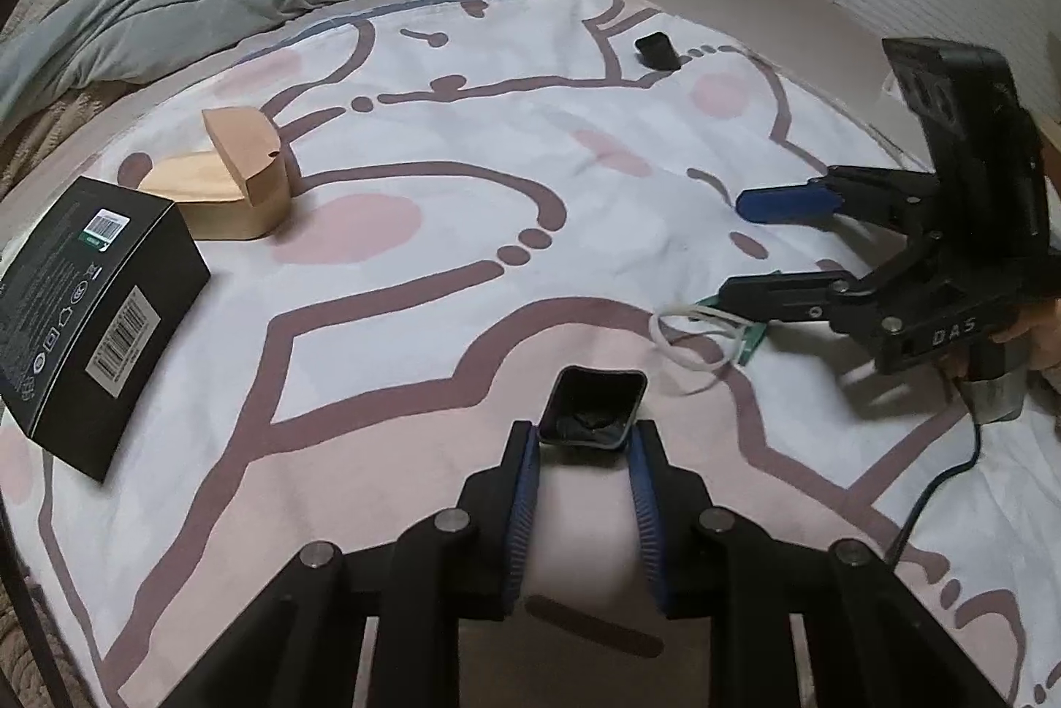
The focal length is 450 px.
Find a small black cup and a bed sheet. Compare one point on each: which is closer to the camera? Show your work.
Small black cup: pixel (594, 409), depth: about 13.3 cm
Bed sheet: pixel (452, 287), depth: about 15.7 cm
Compare the depths: 13.3 < 15.7
Answer: small black cup
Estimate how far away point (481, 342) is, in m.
0.15
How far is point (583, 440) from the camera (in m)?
0.12
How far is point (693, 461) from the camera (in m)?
0.13
